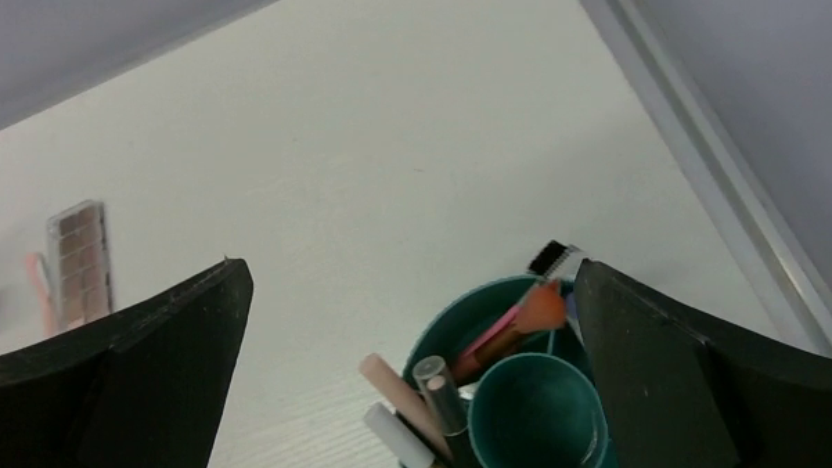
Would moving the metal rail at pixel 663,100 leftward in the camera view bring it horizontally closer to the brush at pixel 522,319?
yes
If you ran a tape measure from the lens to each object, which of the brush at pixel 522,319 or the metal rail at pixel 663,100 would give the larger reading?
the metal rail
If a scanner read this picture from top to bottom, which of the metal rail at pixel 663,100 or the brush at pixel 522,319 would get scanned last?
the brush
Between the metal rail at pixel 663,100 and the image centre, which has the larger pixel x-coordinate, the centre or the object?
the object
